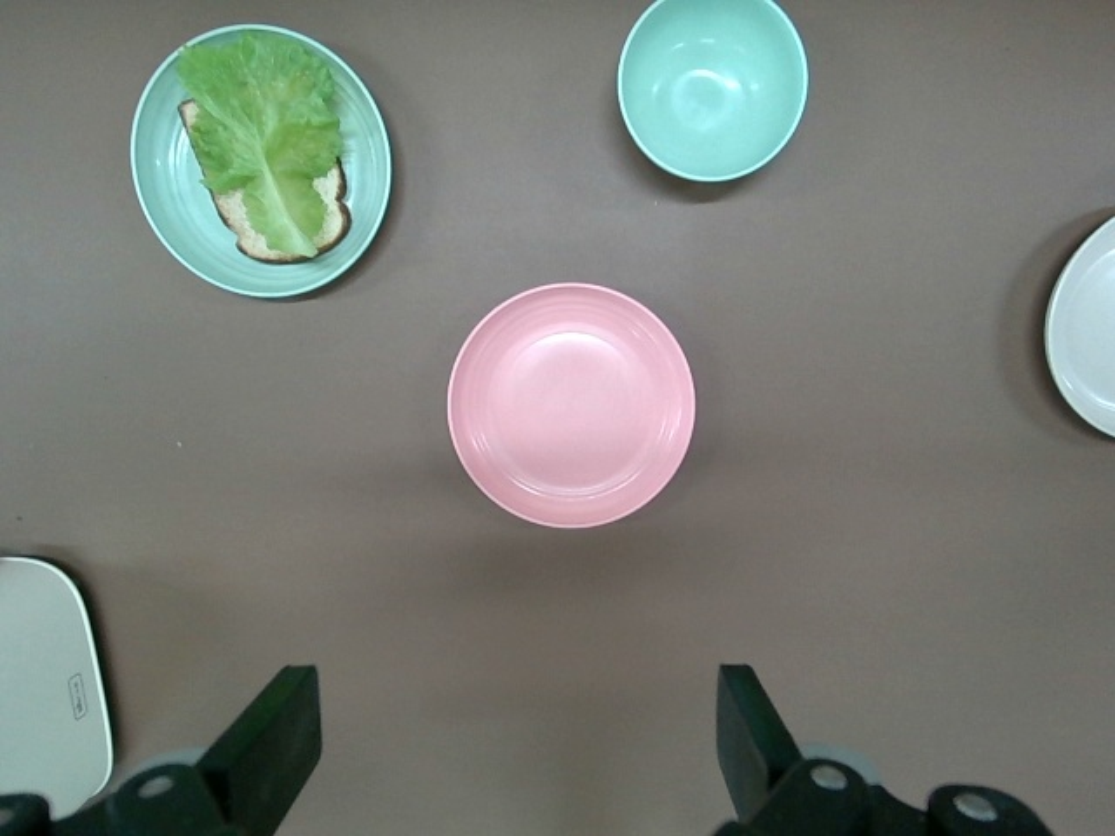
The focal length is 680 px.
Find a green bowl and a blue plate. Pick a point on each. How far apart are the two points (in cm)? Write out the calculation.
Green bowl: pixel (715, 70), depth: about 51.1 cm
Blue plate: pixel (180, 209), depth: about 52.9 cm
Gap in the image plane: about 43.0 cm
Depth gap = 52.9 - 51.1 = 1.8 cm
Total distance = sqrt(gap in the image plane^2 + depth gap^2) = sqrt(43.0^2 + 1.8^2) = 43.0 cm
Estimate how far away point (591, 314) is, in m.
0.542
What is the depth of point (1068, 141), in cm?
52.5
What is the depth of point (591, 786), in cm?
61.8
